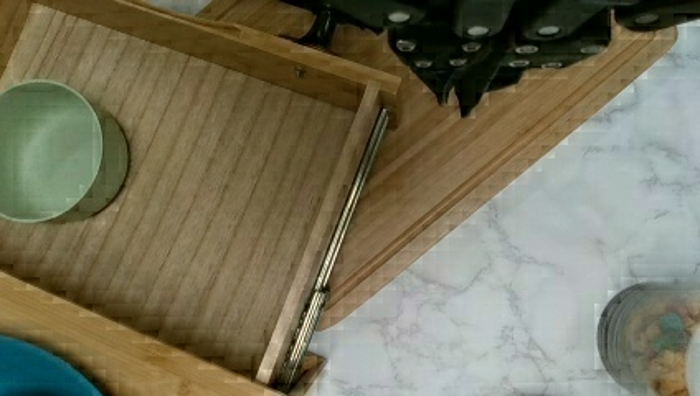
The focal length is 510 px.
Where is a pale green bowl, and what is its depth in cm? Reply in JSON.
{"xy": [47, 149], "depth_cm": 44.7}
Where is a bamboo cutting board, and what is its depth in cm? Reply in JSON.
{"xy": [463, 180], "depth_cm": 43.2}
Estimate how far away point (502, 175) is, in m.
0.431
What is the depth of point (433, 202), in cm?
43.2
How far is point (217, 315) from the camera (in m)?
0.421
